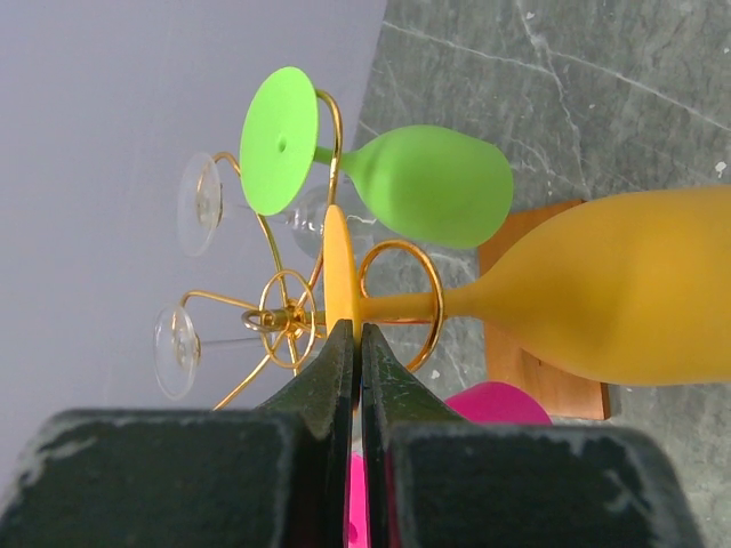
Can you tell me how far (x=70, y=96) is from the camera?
46.0cm

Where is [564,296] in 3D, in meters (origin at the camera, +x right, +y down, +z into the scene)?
(0.071, 0.007, 0.158)

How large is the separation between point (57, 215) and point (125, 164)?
0.296 ft

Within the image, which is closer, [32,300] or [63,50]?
[63,50]

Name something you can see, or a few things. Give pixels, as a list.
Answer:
- green glass (427, 183)
- wine glass rack (286, 314)
- pink glass (503, 407)

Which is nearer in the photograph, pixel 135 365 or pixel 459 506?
pixel 459 506

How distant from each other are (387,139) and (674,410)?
0.34 m

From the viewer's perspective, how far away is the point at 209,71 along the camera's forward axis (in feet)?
1.78

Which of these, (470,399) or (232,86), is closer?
(470,399)

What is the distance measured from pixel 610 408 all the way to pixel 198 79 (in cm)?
57.8

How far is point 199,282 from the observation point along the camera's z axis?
0.62 meters

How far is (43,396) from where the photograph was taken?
1.743 ft

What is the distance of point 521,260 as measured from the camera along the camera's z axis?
0.17 meters

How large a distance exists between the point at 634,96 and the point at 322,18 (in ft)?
1.36

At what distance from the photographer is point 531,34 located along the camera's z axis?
0.50 m

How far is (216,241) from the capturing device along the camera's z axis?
2.027 ft

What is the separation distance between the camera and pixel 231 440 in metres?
0.04

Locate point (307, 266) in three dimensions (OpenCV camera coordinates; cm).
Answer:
(-9.2, -1.7, 73.4)
